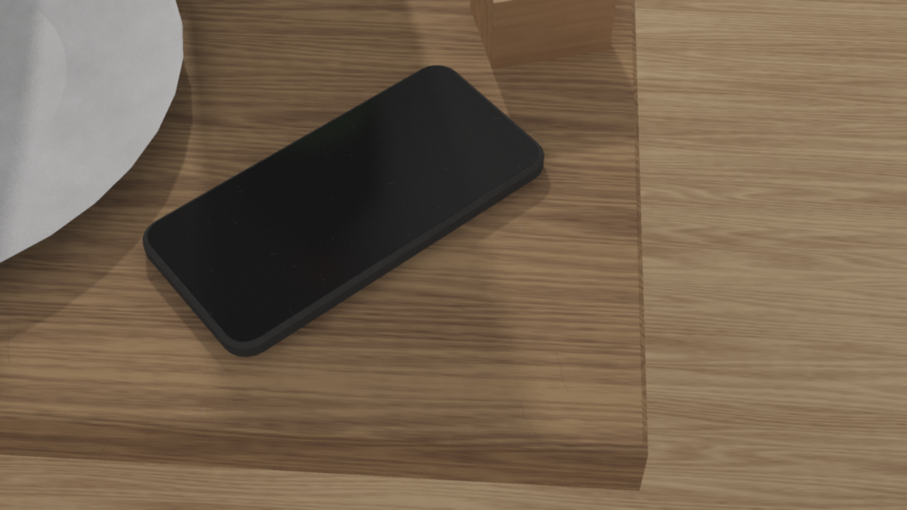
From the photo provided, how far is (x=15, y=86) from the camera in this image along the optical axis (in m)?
0.534

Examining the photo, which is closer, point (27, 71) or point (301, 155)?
point (301, 155)

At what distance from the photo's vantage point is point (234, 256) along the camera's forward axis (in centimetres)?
47.7

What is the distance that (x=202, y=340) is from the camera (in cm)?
46.5

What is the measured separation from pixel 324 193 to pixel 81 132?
99mm

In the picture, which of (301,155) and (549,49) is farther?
(549,49)

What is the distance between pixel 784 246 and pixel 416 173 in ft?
2.991

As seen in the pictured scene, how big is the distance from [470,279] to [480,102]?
0.081 m

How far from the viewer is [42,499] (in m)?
1.171

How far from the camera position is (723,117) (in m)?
1.451

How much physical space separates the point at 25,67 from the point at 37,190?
7.5cm

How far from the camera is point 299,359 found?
1.508 feet

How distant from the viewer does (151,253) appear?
1.570 ft

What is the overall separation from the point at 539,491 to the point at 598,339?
0.734m

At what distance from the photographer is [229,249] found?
18.84 inches

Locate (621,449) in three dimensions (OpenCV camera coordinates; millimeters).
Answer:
(55, 64, 440)

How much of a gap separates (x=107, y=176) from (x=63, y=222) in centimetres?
2.6

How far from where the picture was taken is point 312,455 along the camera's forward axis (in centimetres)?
45.5

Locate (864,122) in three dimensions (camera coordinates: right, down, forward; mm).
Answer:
(448, -144, 1446)

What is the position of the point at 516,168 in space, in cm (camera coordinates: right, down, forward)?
(2.4, -3.3, 50.2)
